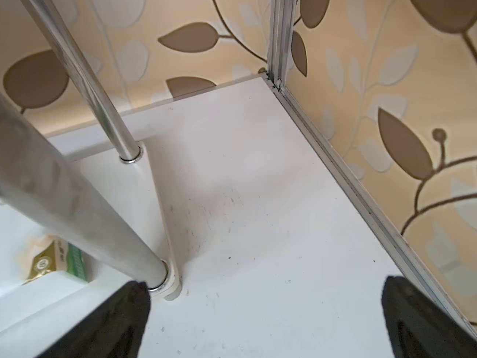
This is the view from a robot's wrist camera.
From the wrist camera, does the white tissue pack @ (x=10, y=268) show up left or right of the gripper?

Left.

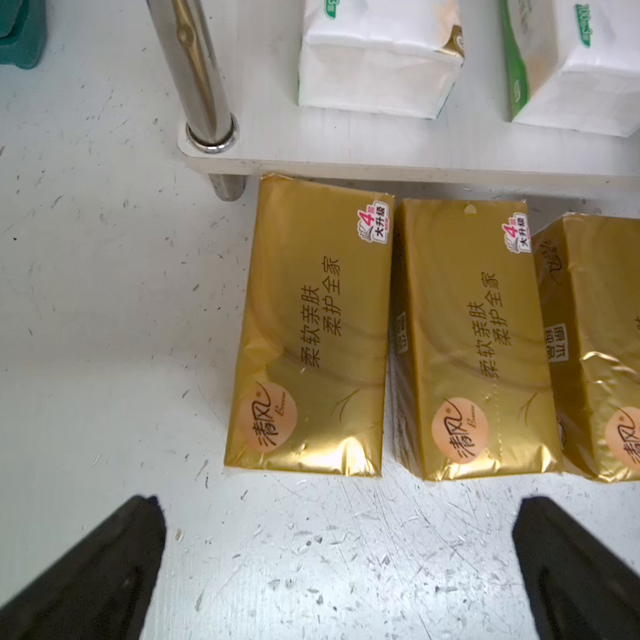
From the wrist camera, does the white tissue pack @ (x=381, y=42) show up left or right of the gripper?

Right.

